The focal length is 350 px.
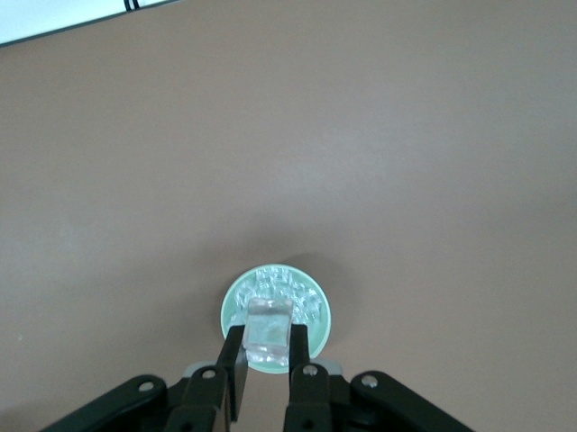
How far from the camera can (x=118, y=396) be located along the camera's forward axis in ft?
0.34

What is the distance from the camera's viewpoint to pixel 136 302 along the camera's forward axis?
1.573 ft

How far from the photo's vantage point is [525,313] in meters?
0.47

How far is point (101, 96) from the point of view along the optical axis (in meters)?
0.47

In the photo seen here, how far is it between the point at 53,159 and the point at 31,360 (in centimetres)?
28.3

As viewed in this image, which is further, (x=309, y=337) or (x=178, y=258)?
(x=178, y=258)

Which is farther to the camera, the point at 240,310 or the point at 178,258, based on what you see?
the point at 178,258

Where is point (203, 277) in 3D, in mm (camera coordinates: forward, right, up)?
(477, -119, -82)

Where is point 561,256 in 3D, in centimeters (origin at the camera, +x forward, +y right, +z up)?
(46.9, 36.8, -5.2)

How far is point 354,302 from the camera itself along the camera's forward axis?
47.5cm

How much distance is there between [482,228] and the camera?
46.9cm

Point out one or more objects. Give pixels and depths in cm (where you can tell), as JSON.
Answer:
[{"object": "bowl", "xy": [317, 328], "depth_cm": 43.5}, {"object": "clear ice cube", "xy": [270, 335]}]

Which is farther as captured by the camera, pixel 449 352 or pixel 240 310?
pixel 449 352

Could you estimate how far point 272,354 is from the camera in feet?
0.47

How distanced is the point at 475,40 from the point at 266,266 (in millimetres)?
406

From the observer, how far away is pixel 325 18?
0.46 meters

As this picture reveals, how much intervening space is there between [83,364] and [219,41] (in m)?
0.48

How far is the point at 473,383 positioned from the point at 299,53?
1.674 ft
